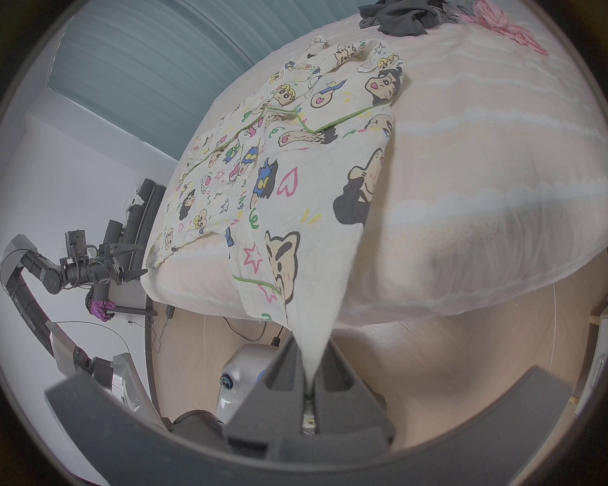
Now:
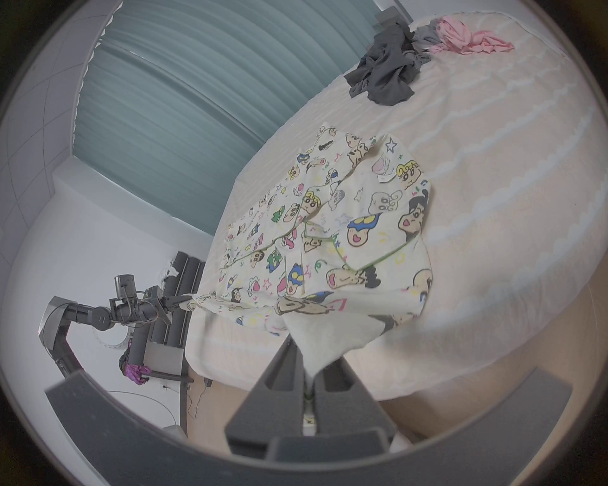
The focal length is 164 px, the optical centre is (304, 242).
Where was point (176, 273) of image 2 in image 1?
[141, 202]
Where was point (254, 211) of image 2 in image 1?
[224, 120]
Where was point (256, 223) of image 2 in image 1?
[224, 129]
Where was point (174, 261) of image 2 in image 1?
[140, 189]
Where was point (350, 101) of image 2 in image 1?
[358, 30]
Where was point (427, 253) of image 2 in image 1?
[404, 135]
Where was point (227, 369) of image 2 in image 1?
[169, 283]
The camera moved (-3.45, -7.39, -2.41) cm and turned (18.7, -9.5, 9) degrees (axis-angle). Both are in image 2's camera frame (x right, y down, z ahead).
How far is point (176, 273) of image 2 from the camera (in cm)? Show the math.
Match in image 1: (141, 202)
Lens distortion: too large to triangulate
Depth ≈ 174.8 cm
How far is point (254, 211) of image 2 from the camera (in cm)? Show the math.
Match in image 1: (224, 120)
Lens distortion: too large to triangulate
Depth ≈ 54.9 cm
